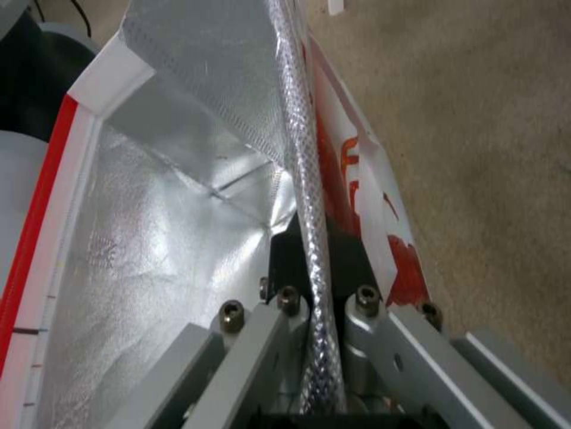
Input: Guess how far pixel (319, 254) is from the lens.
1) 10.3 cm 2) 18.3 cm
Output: 1)
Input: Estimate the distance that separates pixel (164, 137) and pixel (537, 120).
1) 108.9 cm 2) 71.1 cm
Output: 2)
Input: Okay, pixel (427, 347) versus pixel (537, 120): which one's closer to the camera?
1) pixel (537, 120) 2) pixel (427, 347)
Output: 2)
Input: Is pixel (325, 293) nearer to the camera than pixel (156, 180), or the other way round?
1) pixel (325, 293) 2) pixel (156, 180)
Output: 1)
